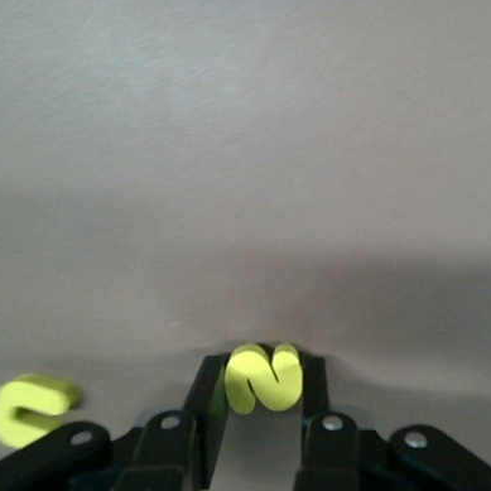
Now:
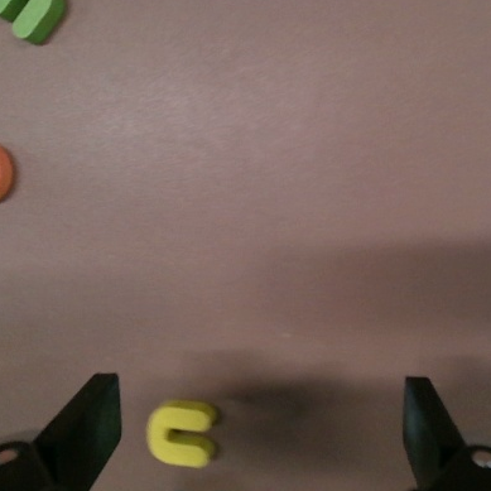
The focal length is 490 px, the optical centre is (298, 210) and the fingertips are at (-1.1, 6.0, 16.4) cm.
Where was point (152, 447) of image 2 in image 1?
out of view
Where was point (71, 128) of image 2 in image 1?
out of view
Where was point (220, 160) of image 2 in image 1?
[138, 109]
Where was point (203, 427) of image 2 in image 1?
[58, 410]
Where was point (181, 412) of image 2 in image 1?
[36, 389]
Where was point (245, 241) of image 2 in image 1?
[150, 209]
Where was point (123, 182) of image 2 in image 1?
[18, 111]
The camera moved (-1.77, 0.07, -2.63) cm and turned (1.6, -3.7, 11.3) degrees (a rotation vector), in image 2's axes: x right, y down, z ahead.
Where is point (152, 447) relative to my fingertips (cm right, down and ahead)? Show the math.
In image 1: out of view, so can't triangulate
Estimated depth ≈ 19.1 cm
Right of the camera = (x - centre x) * depth / focal length = (152 - 298) * 19.1 / 490 = -5.7 cm
Down from the camera = (y - centre y) * depth / focal length = (447 - 210) * 19.1 / 490 = 9.2 cm
From the fingertips = (right, down, depth) - fingertips = (-5.7, 9.2, 19.1) - (-1.1, 6.0, 16.4) = (-4.6, 3.2, 2.7) cm
Between the fingers? no
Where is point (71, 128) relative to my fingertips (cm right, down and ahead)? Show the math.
In image 1: out of view, so can't triangulate
Estimated depth ≈ 19.9 cm
Right of the camera = (x - centre x) * depth / focal length = (71 - 298) * 19.9 / 490 = -9.2 cm
Down from the camera = (y - centre y) * depth / focal length = (128 - 210) * 19.9 / 490 = -3.3 cm
From the fingertips = (right, down, depth) - fingertips = (-9.2, -3.3, 19.9) - (-1.1, 6.0, 16.4) = (-8.1, -9.3, 3.5) cm
Between the fingers? no
